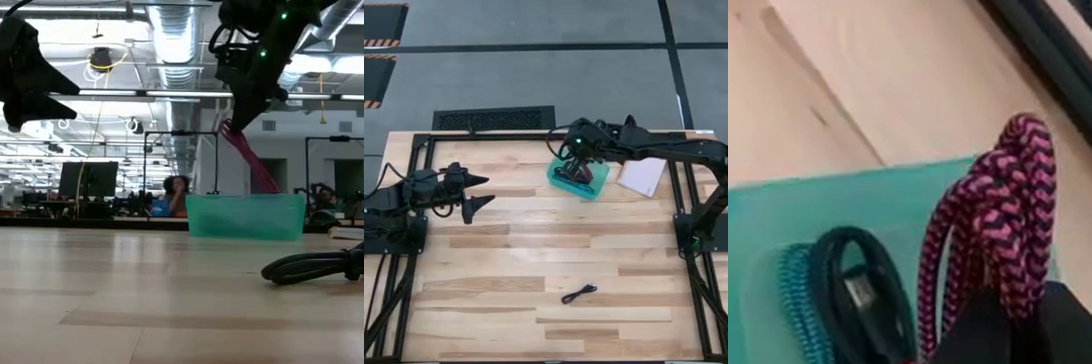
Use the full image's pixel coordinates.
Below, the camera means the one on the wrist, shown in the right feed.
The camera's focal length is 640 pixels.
distance from camera to the spot at [1025, 277] (centimeters): 9.3
the spot at [883, 337] distance from viewpoint (centimeters): 25.0
the spot at [782, 313] ↔ the spot at [978, 131] distance (centimeters): 12.7
the spot at [978, 131] minus the spot at [812, 260] depth (centimeters): 6.6
